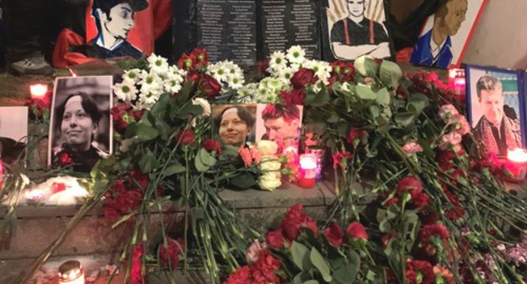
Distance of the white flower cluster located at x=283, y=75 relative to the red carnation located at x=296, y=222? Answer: A string stretched from the red carnation located at x=296, y=222 to the white flower cluster located at x=283, y=75 would measure 0.67 metres.
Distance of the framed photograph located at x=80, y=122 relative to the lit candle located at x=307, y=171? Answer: A string stretched from the lit candle located at x=307, y=171 to the framed photograph located at x=80, y=122 would measure 0.71 metres.
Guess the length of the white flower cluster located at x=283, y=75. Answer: The span of the white flower cluster located at x=283, y=75 along its longest direction is 0.30 metres.
